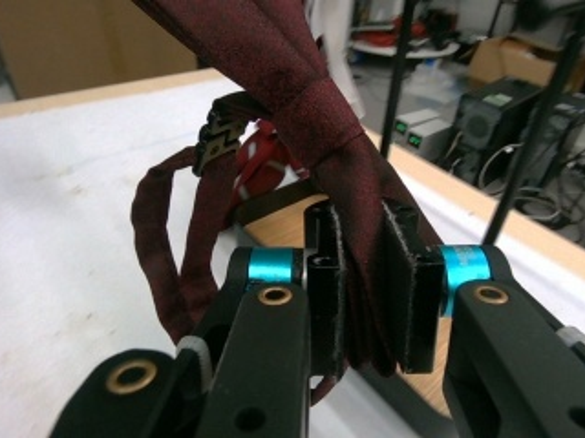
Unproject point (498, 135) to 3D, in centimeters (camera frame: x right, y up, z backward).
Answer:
(74.9, 30.3, -139.7)

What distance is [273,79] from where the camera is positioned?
0.287ft

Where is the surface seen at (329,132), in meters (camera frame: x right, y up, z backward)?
(0.008, 0.018, -0.083)

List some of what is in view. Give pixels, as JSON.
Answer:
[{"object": "dark red tie", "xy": [331, 137]}]

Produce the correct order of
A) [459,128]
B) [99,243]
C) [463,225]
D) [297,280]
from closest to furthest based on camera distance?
[297,280]
[99,243]
[463,225]
[459,128]

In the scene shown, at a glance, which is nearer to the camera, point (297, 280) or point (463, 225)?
point (297, 280)

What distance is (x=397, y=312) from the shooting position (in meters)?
0.081

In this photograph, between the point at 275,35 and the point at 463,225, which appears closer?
the point at 275,35

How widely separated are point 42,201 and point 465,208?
0.363 meters

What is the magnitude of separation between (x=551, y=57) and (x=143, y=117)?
7.846 feet

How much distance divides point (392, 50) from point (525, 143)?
8.769 feet

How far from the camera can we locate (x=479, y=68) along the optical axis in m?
2.316

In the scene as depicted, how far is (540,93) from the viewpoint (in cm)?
145.9

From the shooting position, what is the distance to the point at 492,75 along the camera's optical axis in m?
2.251

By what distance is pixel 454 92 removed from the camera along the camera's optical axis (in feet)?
7.787

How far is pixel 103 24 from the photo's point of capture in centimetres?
157.9

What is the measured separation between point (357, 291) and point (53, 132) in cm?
43.8

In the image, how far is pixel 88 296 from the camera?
10.22 inches
